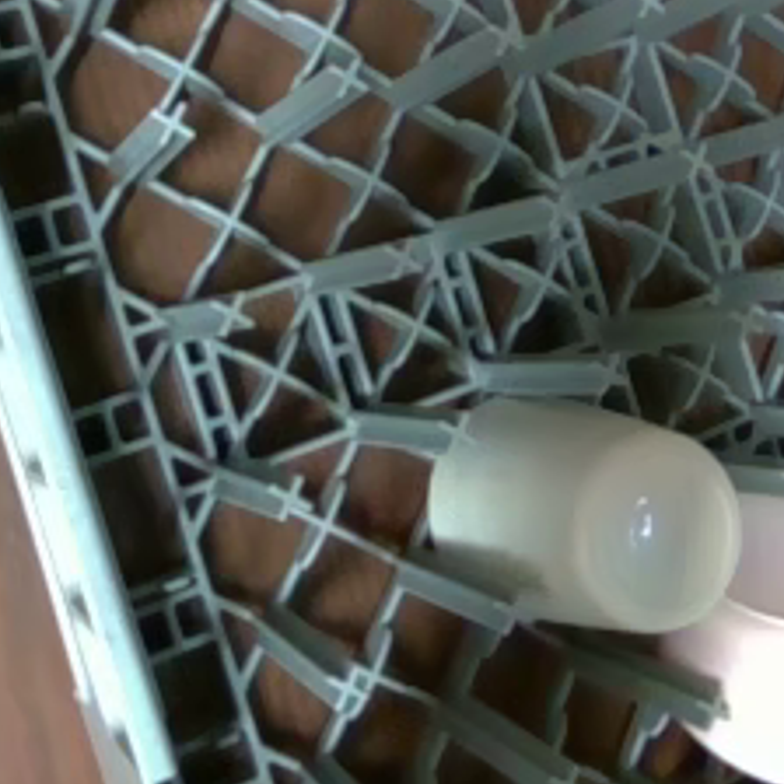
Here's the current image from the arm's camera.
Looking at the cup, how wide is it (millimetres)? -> 65 mm
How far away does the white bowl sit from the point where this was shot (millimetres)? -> 340 mm
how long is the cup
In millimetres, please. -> 104 mm
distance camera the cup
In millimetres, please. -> 325 mm
